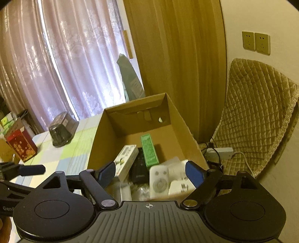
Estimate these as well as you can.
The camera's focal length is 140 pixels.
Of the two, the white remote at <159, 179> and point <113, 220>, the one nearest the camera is point <113, 220>.
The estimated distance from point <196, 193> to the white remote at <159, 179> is 0.21 m.
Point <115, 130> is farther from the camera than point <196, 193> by 0.42 m.
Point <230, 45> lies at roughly 0.55 m from the camera.
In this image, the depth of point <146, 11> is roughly 0.45 m.
